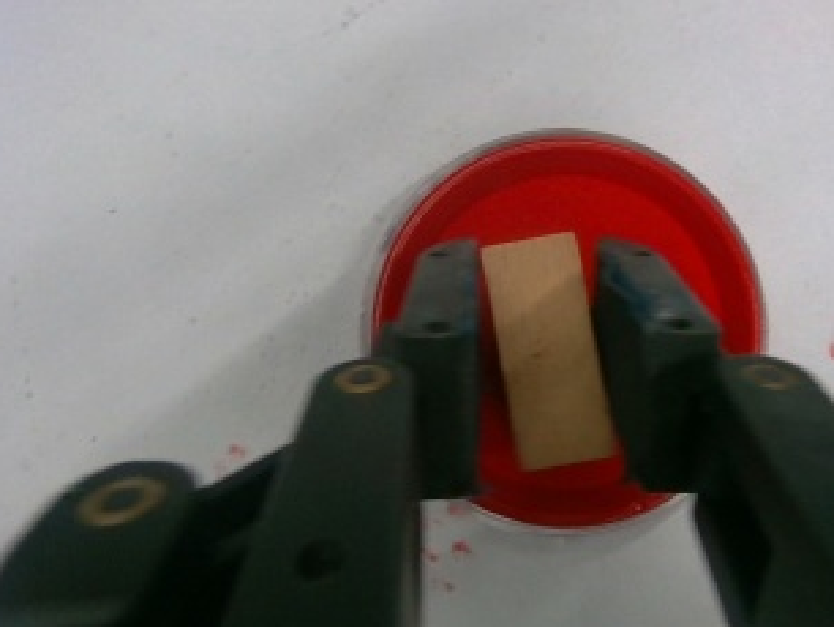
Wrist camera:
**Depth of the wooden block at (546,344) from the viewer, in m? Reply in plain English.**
The z-distance from the camera to the wooden block at (546,344) is 0.102 m.

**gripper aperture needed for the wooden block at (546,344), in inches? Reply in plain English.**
A grasp on the wooden block at (546,344) requires a jaw opening of about 0.6 in.

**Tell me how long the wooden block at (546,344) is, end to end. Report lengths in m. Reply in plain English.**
End to end, the wooden block at (546,344) spans about 0.039 m.

